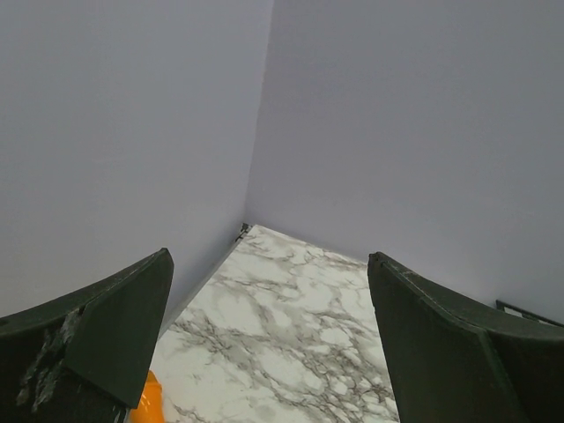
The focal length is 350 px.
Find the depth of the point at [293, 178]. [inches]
31.5
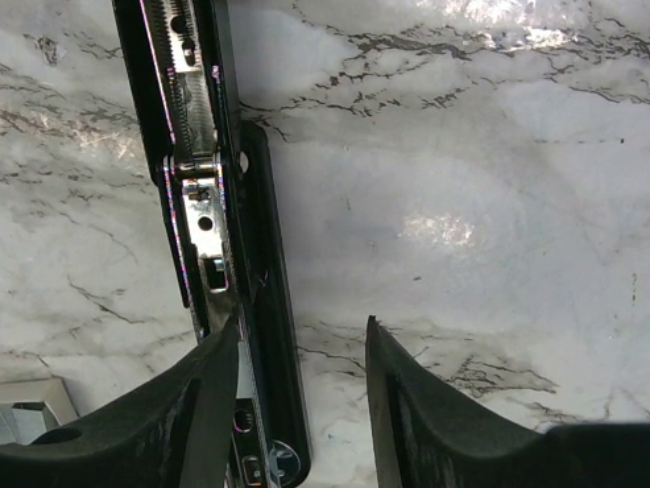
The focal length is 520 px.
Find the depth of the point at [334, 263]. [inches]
7.0
